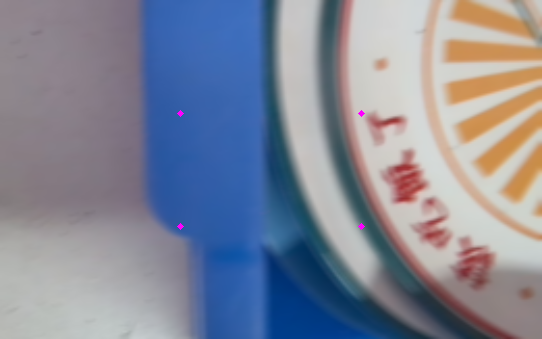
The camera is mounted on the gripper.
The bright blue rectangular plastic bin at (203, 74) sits 0.075 m from the camera.
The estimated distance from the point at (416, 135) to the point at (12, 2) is 0.138 m.
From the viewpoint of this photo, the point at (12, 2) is 0.152 m away.
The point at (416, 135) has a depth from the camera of 0.150 m.
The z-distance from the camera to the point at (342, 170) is 0.146 m.
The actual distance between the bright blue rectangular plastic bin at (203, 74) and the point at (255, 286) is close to 0.035 m.
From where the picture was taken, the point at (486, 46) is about 0.152 m away.
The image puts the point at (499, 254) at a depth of 0.158 m.
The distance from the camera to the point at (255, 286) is 0.079 m.
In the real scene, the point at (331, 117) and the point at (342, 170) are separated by 0.015 m, point to point.
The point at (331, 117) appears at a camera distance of 0.144 m.
